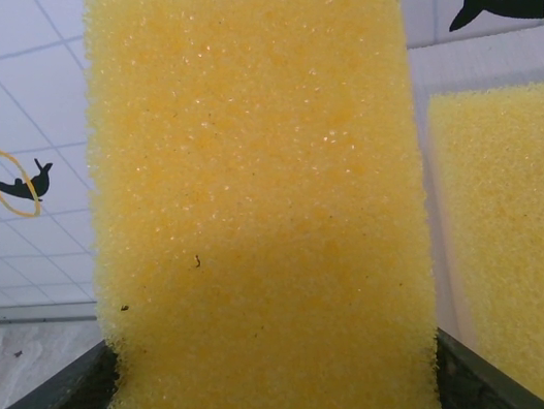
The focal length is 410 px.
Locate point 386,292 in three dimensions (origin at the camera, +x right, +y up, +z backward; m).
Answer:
(0.021, -0.017, -0.076)

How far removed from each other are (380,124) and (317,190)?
0.70 inches

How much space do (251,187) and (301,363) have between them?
0.035 metres

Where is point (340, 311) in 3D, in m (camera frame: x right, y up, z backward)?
(0.013, -0.020, -0.077)

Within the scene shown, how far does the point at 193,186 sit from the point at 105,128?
0.024 meters

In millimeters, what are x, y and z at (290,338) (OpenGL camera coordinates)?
(4, -25, -77)

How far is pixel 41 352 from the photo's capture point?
57.6cm

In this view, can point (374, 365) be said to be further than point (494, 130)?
No

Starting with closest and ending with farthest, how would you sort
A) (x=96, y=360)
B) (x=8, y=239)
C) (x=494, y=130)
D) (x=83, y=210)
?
(x=96, y=360)
(x=494, y=130)
(x=83, y=210)
(x=8, y=239)

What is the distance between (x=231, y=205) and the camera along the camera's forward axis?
0.081 meters

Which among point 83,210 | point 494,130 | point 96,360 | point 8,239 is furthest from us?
point 8,239

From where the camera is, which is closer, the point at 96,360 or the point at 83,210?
the point at 96,360

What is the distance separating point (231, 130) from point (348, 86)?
0.082 ft

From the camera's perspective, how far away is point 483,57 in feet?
0.605

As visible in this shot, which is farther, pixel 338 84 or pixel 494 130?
pixel 494 130

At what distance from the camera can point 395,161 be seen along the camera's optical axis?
0.078 meters

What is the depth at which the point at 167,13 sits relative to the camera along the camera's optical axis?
88mm

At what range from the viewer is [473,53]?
18.8 centimetres

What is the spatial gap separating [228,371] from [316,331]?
1.9 centimetres

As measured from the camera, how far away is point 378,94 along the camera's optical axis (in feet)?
0.260

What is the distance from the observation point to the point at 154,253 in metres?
0.081

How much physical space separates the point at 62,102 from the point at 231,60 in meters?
0.319

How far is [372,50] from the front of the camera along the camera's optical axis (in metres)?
0.080
